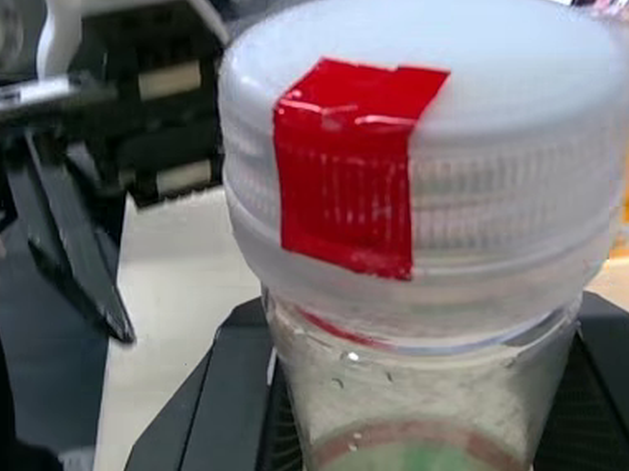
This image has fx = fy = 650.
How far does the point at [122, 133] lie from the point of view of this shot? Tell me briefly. Roughly 0.188 metres.
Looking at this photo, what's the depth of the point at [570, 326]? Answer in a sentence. It's roughly 0.069 metres from the lens.
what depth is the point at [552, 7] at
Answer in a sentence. The depth is 0.068 metres.
